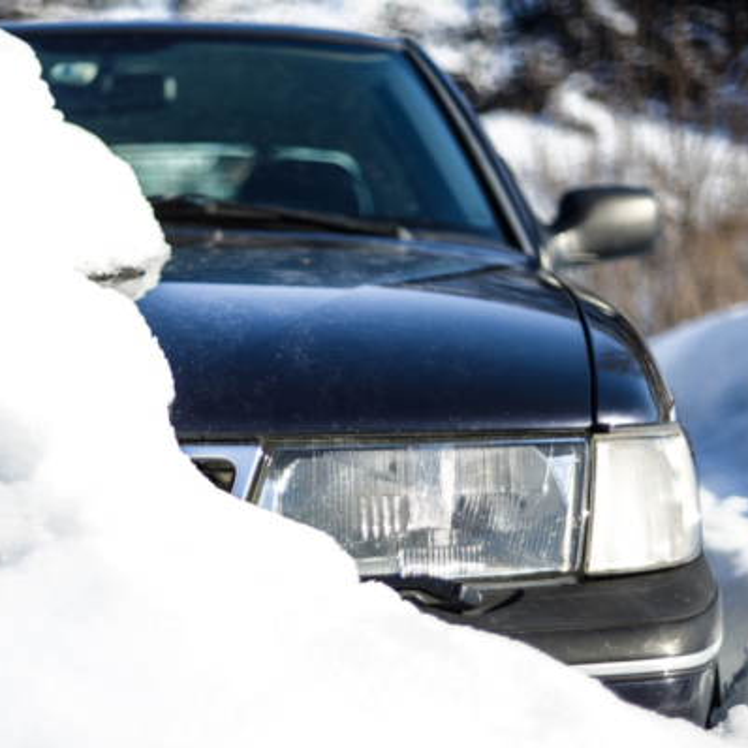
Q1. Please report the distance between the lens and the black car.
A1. 7.5 ft.

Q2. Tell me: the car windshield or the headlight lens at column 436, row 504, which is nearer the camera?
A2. The headlight lens.

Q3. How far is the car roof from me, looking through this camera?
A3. 11.2 ft.

